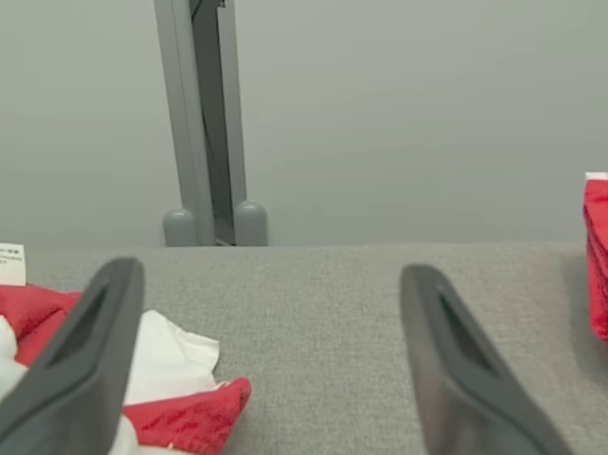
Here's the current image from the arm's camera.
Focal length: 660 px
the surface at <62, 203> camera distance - 775 millimetres
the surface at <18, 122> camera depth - 728 millimetres
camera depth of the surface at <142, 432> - 227 millimetres
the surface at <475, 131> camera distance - 748 millimetres
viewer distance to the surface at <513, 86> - 724 millimetres
